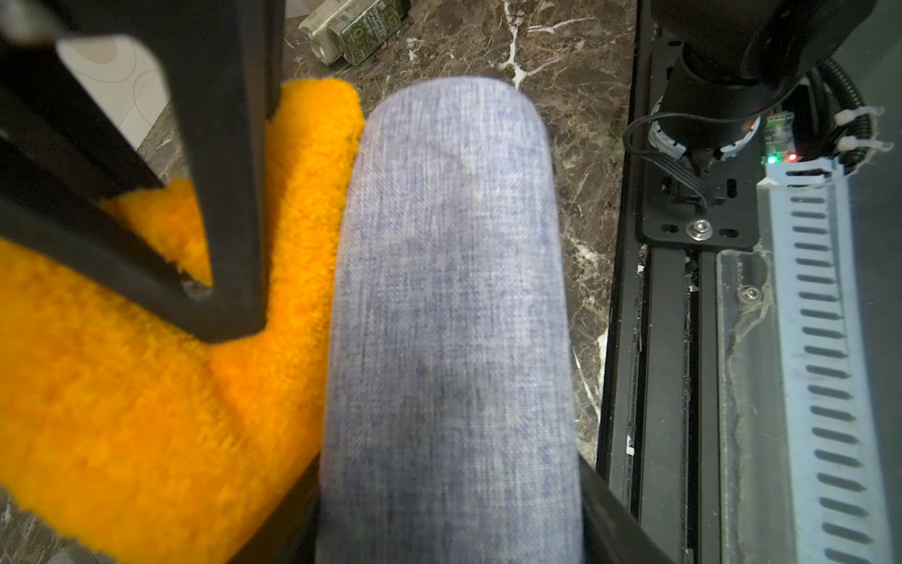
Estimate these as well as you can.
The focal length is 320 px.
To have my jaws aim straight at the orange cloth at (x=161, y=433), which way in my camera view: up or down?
up
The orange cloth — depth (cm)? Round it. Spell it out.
seven centimetres
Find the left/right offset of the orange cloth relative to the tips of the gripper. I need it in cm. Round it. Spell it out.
six centimetres to the left
